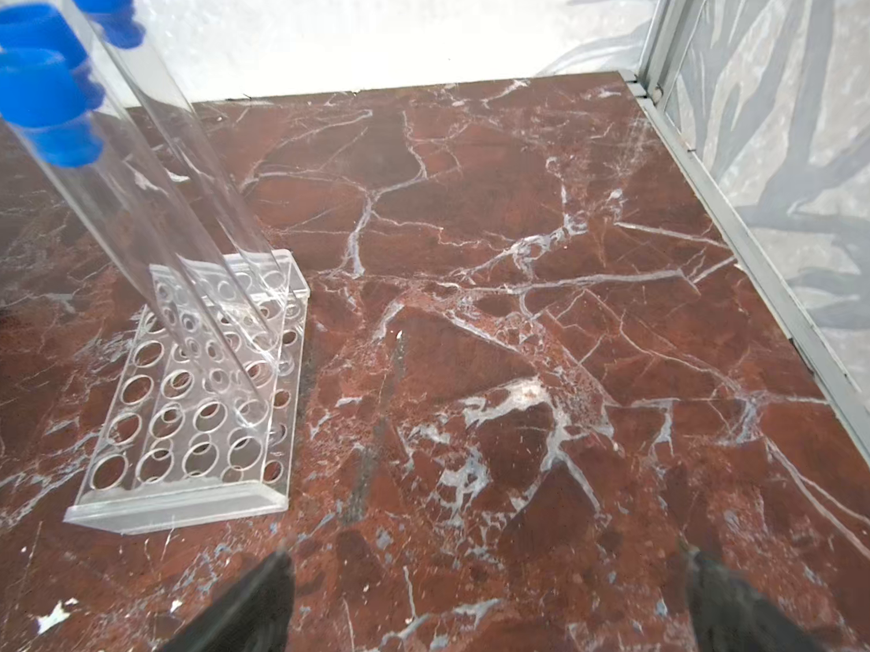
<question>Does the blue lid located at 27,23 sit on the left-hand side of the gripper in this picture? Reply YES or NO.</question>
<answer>YES.</answer>
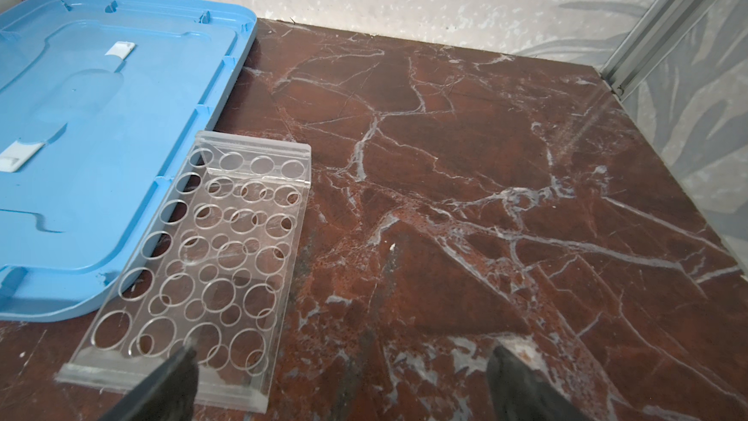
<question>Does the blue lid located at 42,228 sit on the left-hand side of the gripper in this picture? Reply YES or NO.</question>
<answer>YES.</answer>
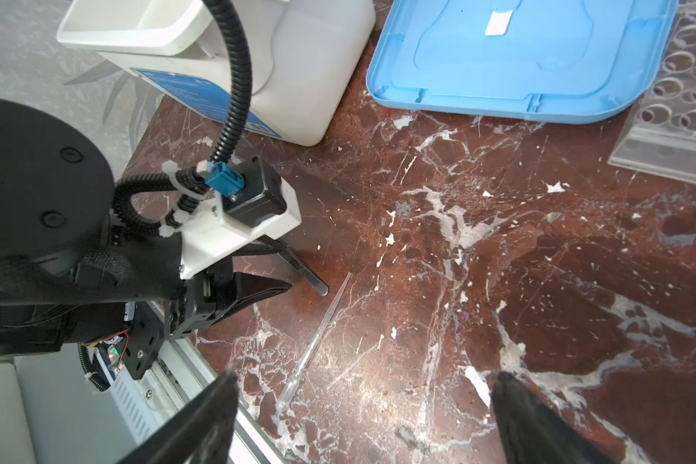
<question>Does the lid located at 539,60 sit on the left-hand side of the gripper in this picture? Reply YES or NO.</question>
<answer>NO.</answer>
